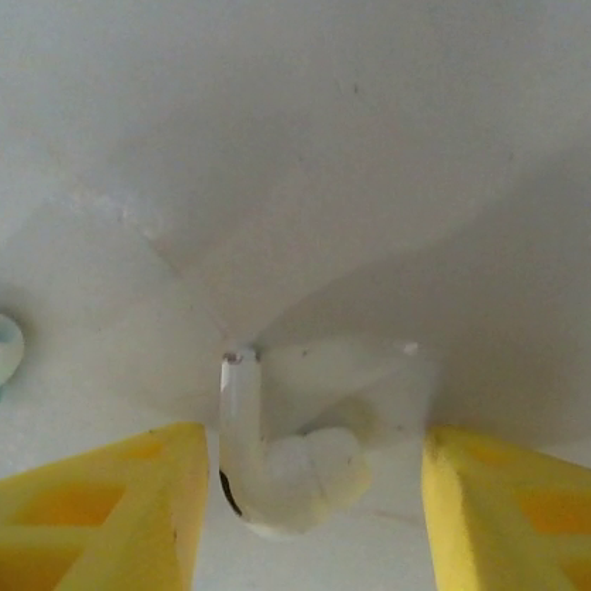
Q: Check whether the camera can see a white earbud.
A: yes
